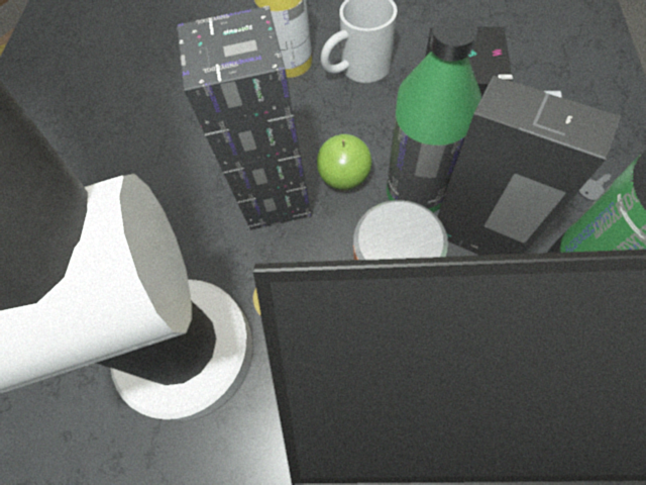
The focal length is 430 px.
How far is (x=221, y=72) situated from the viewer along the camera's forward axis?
0.968 feet

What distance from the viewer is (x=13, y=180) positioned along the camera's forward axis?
16.9 centimetres

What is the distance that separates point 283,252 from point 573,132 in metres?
0.287

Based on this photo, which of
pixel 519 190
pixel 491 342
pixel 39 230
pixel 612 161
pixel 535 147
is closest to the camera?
pixel 39 230

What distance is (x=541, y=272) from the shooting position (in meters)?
0.240

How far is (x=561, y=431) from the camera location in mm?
314

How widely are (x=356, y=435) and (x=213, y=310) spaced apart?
17.2 centimetres

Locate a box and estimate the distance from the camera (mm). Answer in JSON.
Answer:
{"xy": [521, 167], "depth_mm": 315}

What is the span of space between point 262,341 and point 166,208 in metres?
0.196

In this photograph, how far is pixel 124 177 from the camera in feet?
0.758

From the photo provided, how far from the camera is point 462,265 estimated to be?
23.9cm

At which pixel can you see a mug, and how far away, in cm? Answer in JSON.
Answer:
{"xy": [363, 43], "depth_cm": 50.8}

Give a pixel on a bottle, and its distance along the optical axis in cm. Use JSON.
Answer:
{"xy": [433, 116], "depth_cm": 33.8}

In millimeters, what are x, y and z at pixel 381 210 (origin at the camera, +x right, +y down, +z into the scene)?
(47, -26, 353)

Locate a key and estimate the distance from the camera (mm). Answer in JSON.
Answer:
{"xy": [594, 188], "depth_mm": 470}

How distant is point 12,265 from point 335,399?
0.208 meters

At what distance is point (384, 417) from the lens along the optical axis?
31.0cm

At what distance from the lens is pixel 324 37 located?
1.970 feet

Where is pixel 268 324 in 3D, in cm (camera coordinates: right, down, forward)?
(-3.3, 5.0, 26.6)

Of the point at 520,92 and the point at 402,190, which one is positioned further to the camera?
the point at 402,190

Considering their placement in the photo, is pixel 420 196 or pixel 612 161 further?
pixel 612 161
